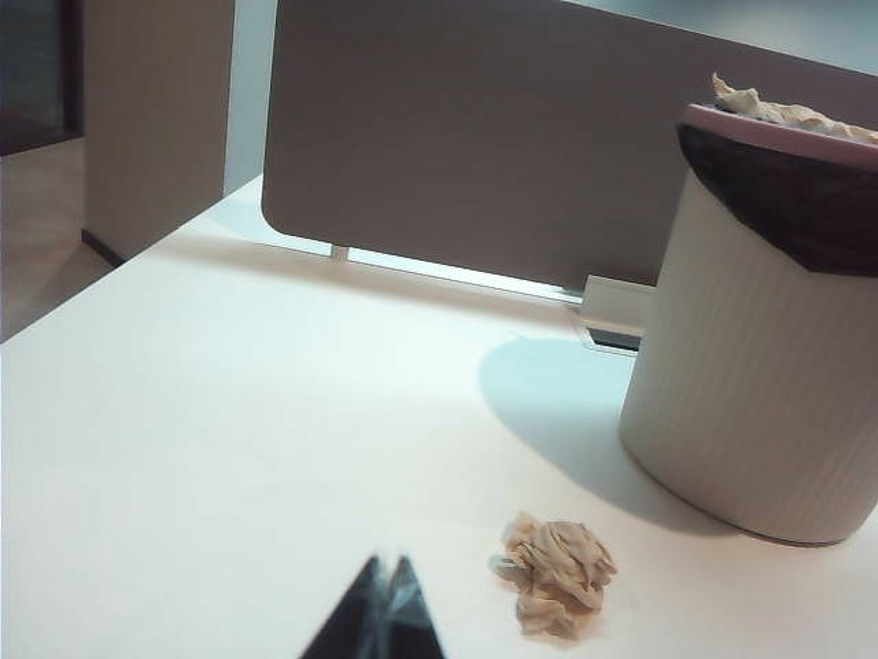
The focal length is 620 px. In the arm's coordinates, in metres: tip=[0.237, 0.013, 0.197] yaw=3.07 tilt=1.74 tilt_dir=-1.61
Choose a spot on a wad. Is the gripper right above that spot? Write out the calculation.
Wad: pixel (556, 574)
Going straight down, the gripper lands: below the picture
Offset right in the picture ≈ 0.095 m
Offset up in the picture ≈ 0.193 m
Picture right, in the arm's axes = (cos(yaw), sin(yaw)) = (cos(3.07), sin(3.07)) = (-0.997, 0.072)
Picture up, in the arm's axes = (-sin(yaw), cos(yaw)) = (-0.072, -0.997)
Move = offset right × picture right + offset up × picture up = 0.095 × (-0.997, 0.072) + 0.193 × (-0.072, -0.997) = (-0.109, -0.186) m
Target = tip + move = (0.237, 0.013) + (-0.109, -0.186) = (0.128, -0.173) m
Length of the move = √((-0.109)² + (-0.186)²) = 0.216 m
Lined up (within 0.02 m)? 0.216 ≥ 0.02, so no
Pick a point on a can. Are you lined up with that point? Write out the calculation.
Can: pixel (756, 356)
Going straight down, the gripper lands: below the picture
Offset right in the picture ≈ 0.212 m
Offset up in the picture ≈ 0.294 m
Picture right, in the arm's axes = (cos(yaw), sin(yaw)) = (cos(3.07), sin(3.07)) = (-0.997, 0.072)
Picture up, in the arm's axes = (-sin(yaw), cos(yaw)) = (-0.072, -0.997)
Move = offset right × picture right + offset up × picture up = 0.212 × (-0.997, 0.072) + 0.294 × (-0.072, -0.997) = (-0.233, -0.278) m
Target = tip + move = (0.237, 0.013) + (-0.233, -0.278) = (0.004, -0.265) m
Length of the move = √((-0.233)² + (-0.278)²) = 0.363 m
Lined up (within 0.02 m)? 0.363 ≥ 0.02, so no
